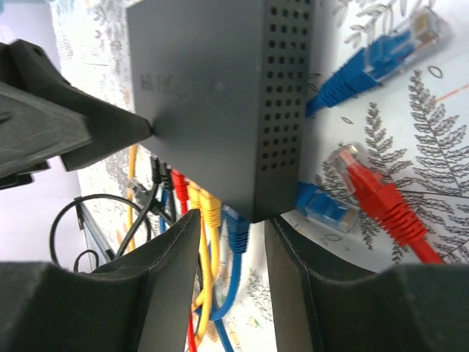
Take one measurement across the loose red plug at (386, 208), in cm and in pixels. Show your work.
Real size ≈ 1.3 cm
Edges: (374, 218), (403, 197)
Size in pixels = √((403 - 374)² + (218 - 197)²) = 36 px
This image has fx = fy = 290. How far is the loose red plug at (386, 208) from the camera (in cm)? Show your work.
Distance from the camera = focal length · real size / size in pixels = 290 · 1.3 / 36 = 10.5 cm
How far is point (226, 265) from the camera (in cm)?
22.4
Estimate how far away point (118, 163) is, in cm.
38.0
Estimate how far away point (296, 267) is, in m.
0.08
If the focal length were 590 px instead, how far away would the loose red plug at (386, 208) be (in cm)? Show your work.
Distance from the camera = focal length · real size / size in pixels = 590 · 1.3 / 36 = 21.3 cm
